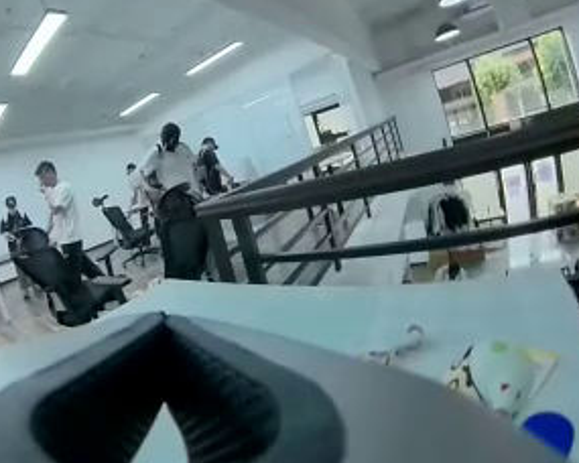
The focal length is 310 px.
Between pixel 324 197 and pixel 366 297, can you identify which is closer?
pixel 366 297

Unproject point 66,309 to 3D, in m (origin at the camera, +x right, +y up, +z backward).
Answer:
(-1.446, -0.609, -1.725)

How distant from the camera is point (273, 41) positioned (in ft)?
15.624

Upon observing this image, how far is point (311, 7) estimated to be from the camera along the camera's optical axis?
2.636 m

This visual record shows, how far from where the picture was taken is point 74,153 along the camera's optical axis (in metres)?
4.507

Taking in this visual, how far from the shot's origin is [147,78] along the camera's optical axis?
4864mm

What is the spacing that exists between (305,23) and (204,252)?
2.200m

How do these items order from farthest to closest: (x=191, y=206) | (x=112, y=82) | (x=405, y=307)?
(x=112, y=82) > (x=191, y=206) > (x=405, y=307)

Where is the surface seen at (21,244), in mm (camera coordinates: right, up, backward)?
(-1665, -168, -1484)

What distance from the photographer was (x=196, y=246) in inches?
62.52

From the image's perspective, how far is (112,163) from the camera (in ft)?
16.675

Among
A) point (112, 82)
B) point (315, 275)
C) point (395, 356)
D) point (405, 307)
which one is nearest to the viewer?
point (395, 356)

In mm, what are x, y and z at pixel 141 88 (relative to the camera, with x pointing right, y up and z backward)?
(-2645, 2650, -4796)

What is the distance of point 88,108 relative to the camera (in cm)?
440.3

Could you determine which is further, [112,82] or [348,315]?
[112,82]

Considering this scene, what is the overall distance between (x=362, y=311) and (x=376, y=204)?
11.577 feet

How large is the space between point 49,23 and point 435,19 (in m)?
6.723

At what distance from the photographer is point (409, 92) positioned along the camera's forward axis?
5.809 metres

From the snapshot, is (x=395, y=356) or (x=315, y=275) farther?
(x=315, y=275)

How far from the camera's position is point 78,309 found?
1772 millimetres

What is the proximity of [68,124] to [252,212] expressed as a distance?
16.967ft

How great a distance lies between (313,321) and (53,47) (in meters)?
4.599

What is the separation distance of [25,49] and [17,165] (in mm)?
3281
